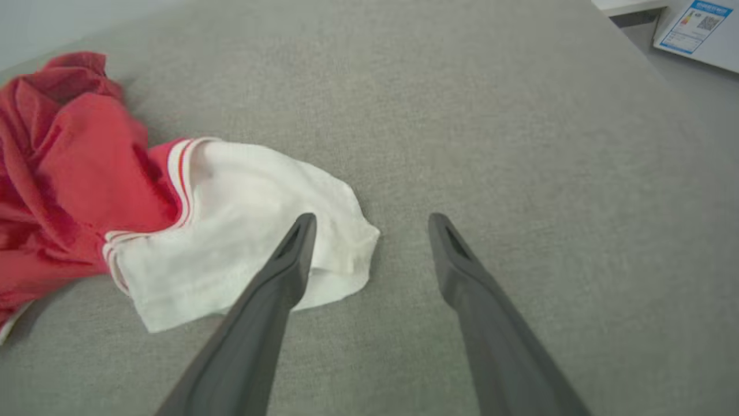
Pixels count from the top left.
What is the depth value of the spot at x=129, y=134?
Approximately 17.1 cm.
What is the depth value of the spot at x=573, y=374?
Approximately 13.0 cm.
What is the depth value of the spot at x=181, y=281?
Approximately 13.7 cm.
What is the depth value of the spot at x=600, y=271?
Approximately 14.6 cm.
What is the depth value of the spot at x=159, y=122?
Approximately 23.1 cm.
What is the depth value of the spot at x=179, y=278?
Approximately 13.7 cm.
